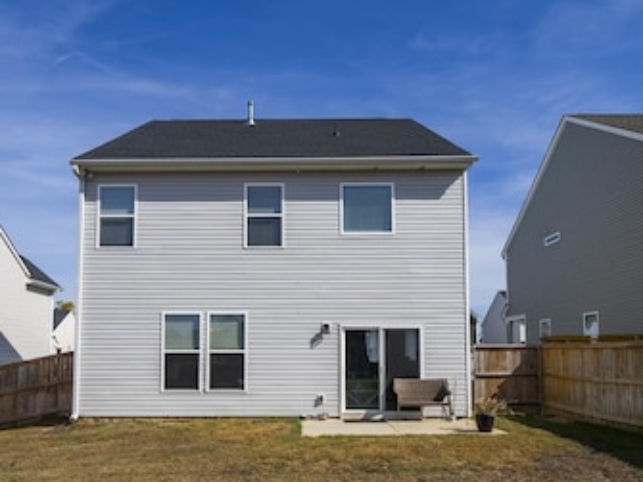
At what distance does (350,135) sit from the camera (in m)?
18.2

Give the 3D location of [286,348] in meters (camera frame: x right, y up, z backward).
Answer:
(-0.74, -2.27, -16.66)

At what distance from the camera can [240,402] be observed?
16.5 m

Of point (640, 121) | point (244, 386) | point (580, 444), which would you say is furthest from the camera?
point (640, 121)

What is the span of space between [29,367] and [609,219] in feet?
51.4

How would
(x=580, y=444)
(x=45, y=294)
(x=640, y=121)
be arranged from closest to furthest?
(x=580, y=444), (x=640, y=121), (x=45, y=294)

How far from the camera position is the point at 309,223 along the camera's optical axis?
16897 mm

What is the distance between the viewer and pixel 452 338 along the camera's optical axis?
16.7 m

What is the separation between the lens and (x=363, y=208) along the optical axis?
17.0 meters

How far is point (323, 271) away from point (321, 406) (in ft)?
9.21

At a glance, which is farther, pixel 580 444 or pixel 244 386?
pixel 244 386

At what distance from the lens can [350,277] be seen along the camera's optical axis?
16.8 meters

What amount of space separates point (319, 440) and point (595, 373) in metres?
6.04

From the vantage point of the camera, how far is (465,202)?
16898 millimetres

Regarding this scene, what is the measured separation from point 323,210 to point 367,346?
305 cm

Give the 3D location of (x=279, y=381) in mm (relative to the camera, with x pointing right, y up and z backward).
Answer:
(-901, -2941, -16582)

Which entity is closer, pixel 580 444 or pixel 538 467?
pixel 538 467

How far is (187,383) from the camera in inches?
651

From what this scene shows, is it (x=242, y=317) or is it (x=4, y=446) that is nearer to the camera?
(x=4, y=446)

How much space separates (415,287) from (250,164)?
14.4 ft

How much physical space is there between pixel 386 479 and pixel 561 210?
16.3 meters

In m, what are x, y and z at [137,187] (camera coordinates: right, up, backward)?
(-4.03, 1.17, -16.88)

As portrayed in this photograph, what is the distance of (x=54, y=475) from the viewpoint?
10815 mm
